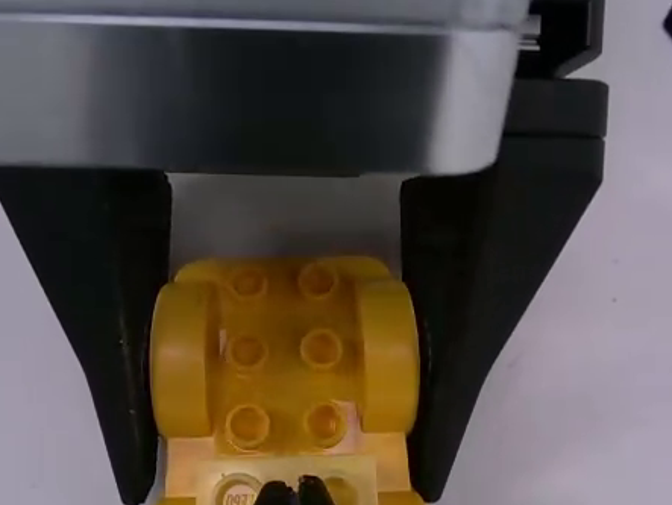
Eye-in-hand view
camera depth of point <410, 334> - 12.4 cm
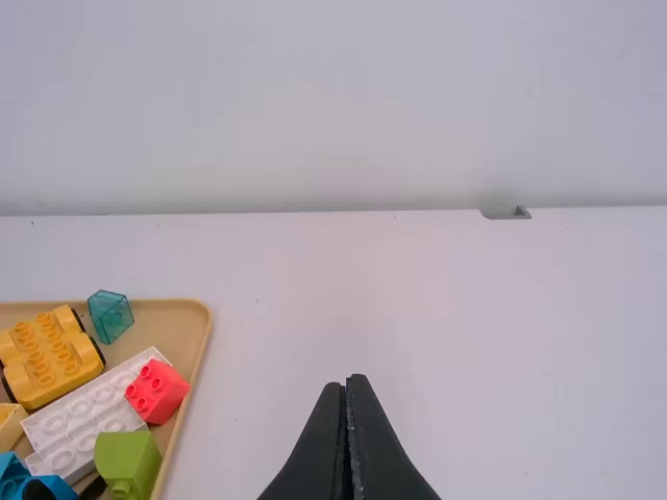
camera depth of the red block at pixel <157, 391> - 28.5 cm
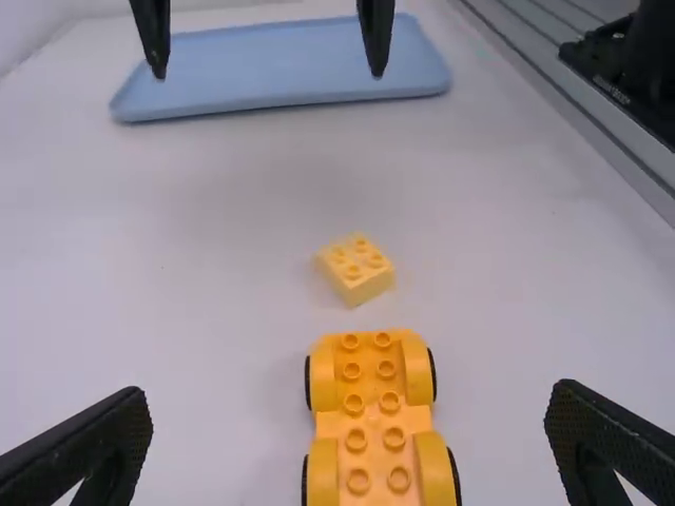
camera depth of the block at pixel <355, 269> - 25.0 cm
